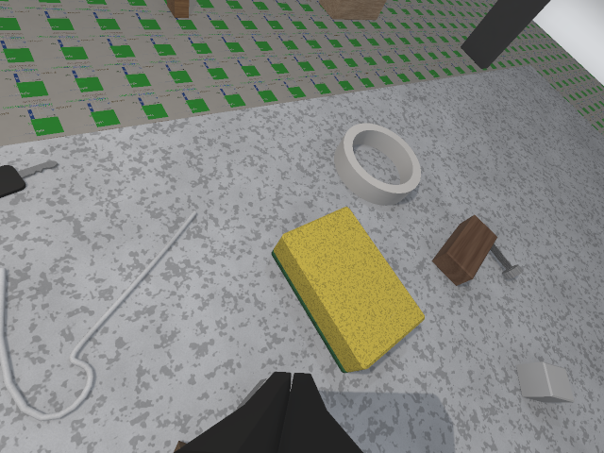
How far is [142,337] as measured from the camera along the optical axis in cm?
20.6

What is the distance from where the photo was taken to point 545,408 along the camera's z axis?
288mm

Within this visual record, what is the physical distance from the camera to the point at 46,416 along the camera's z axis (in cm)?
17.0

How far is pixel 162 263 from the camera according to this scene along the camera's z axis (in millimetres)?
232

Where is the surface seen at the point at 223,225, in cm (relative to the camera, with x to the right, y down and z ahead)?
(-6.7, -0.1, 26.4)

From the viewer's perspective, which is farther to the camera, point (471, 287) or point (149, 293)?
point (471, 287)

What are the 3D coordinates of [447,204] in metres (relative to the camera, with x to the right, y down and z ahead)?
(0.177, -0.027, 0.380)

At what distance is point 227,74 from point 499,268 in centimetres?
131.0

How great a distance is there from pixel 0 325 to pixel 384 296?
247 mm

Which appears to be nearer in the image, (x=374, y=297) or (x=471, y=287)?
(x=374, y=297)

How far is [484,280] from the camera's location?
1.114 ft

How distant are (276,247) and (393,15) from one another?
2.56 m

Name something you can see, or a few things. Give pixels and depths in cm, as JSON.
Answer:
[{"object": "block", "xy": [465, 250], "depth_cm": 31.6}, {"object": "bolt", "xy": [503, 261], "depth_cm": 34.8}, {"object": "key", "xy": [15, 177], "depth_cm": 22.2}, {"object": "sponge", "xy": [346, 289], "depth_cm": 23.5}]

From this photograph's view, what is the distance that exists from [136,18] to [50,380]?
5.130ft

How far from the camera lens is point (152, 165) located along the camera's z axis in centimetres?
26.7

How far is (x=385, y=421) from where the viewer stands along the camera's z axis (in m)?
0.23

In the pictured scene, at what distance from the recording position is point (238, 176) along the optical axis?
293 mm

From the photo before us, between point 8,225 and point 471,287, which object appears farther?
point 471,287
